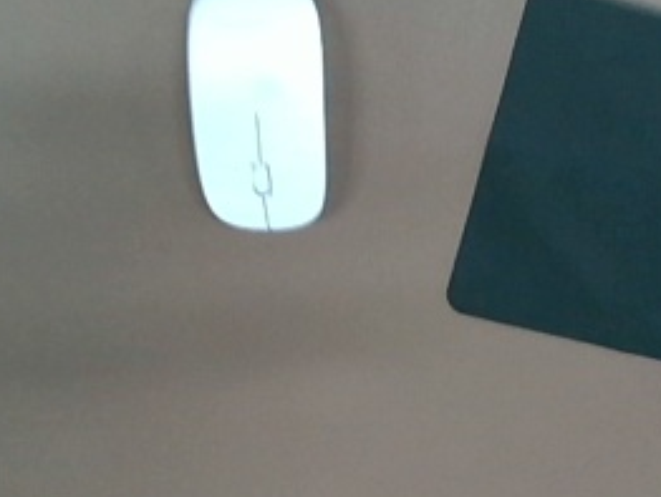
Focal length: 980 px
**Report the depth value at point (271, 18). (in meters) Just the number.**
0.438

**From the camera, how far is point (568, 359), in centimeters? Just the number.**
48.3

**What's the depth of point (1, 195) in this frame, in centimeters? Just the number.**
48.1

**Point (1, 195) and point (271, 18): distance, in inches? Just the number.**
6.1

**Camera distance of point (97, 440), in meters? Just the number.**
0.513

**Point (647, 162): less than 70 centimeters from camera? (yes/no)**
yes

